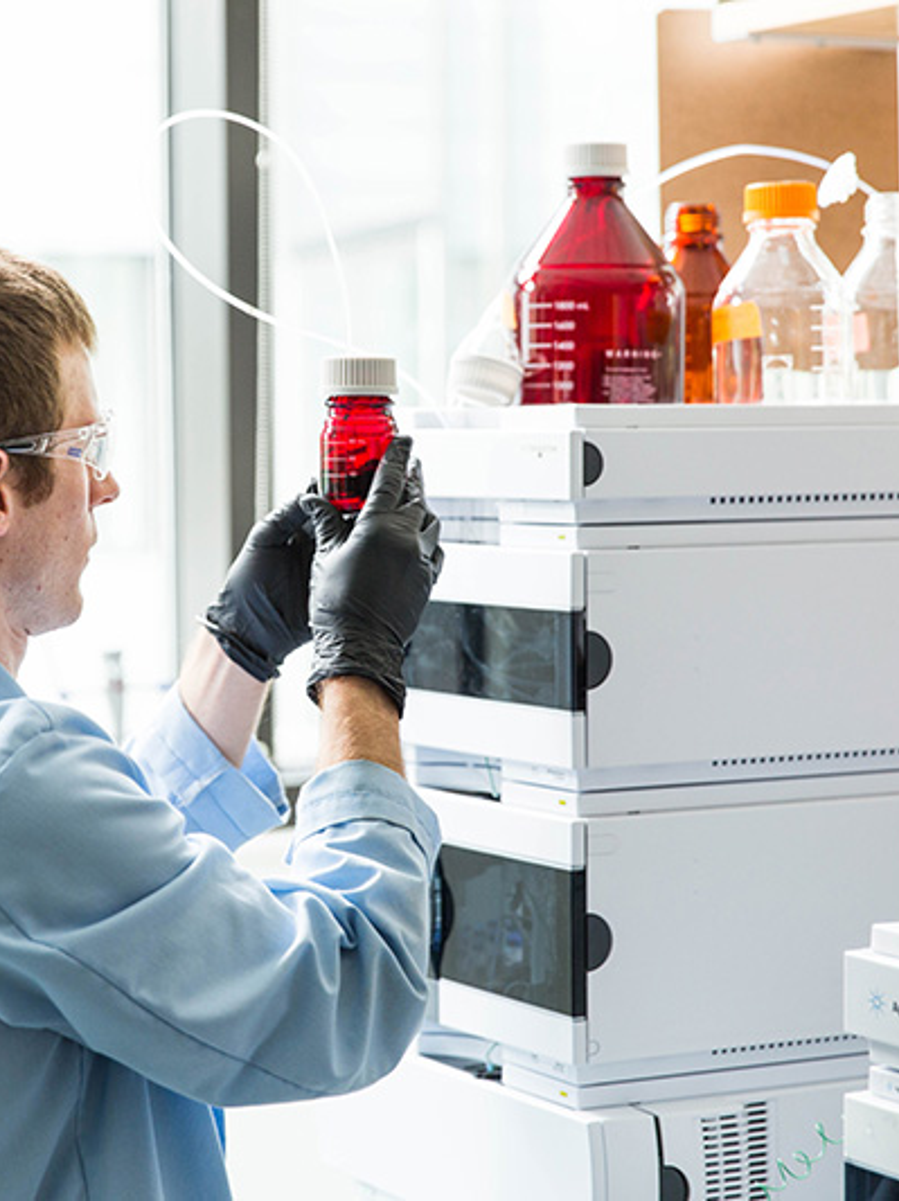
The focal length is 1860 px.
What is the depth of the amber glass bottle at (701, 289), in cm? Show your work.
Endpoints: (691, 203), (714, 401)
Real span: about 15.9 cm
Span in pixels = sqrt((714 - 691)^2 + (401 - 203)^2) = 199 px
Depth = focal length * real span / span in pixels = 1860 * 15.9 / 199 = 148.6 cm
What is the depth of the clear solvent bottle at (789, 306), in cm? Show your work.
Endpoints: (782, 181), (780, 403)
Real span: about 17.3 cm
Span in pixels = sqrt((782 - 780)^2 + (403 - 181)^2) = 222 px
Depth = focal length * real span / span in pixels = 1860 * 17.3 / 222 = 144.9 cm
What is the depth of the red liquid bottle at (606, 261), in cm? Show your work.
Endpoints: (602, 141), (601, 403)
Real span: about 19.0 cm
Span in pixels = sqrt((602 - 601)^2 + (403 - 141)^2) = 262 px
Depth = focal length * real span / span in pixels = 1860 * 19.0 / 262 = 134.9 cm
